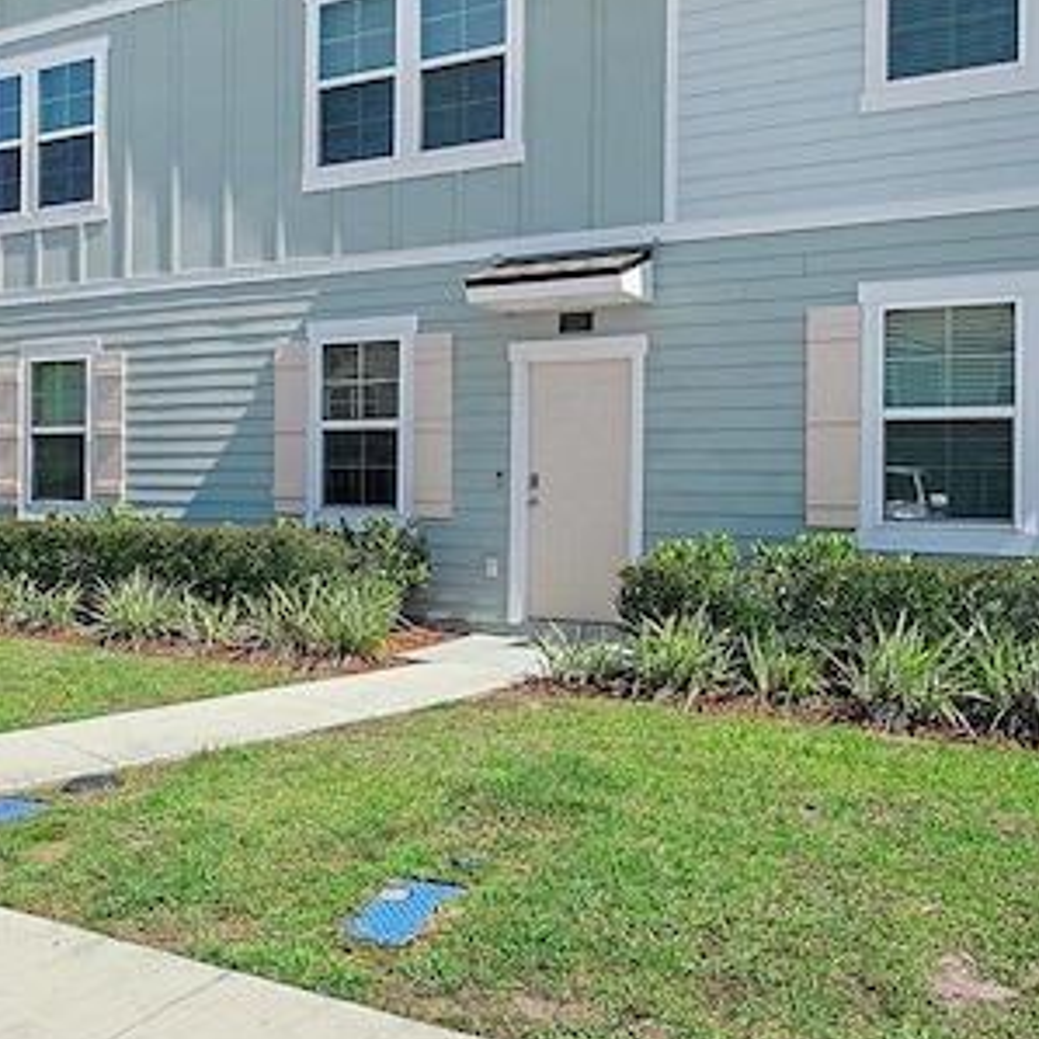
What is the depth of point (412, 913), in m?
4.281
